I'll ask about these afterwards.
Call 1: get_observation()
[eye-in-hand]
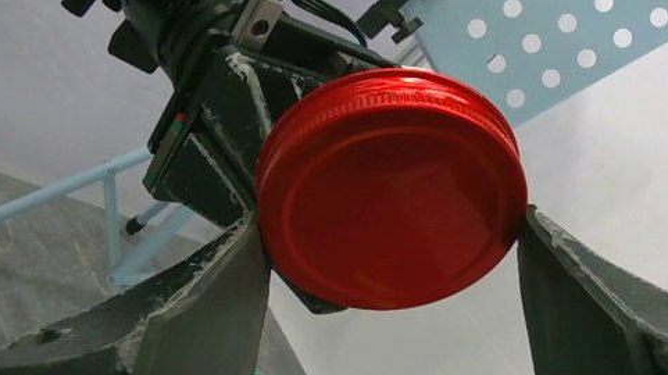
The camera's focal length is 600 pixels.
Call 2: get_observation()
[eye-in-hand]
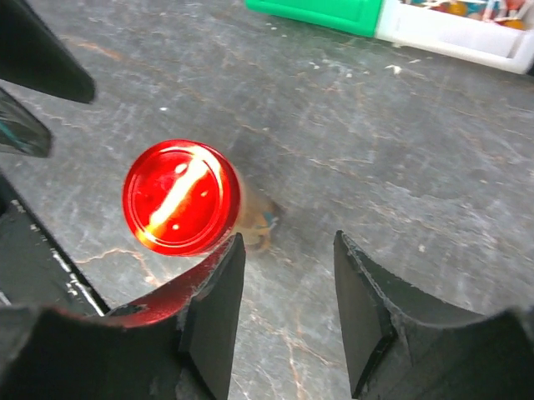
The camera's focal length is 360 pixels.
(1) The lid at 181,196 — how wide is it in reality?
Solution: about 66 mm
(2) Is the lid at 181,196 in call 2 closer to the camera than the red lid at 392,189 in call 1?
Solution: no
